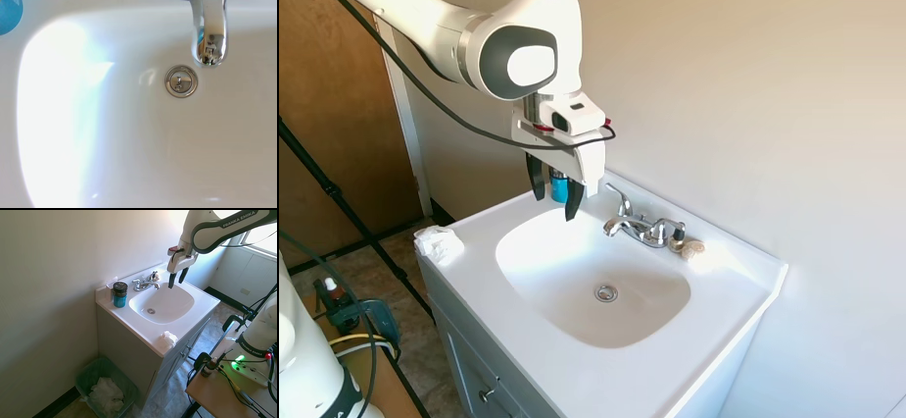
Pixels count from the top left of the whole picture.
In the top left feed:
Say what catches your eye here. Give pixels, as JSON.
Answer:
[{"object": "faucet spout", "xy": [209, 37]}, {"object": "sink basin", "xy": [129, 142]}, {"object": "drain", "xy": [181, 80]}]

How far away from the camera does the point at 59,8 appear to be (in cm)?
33.8
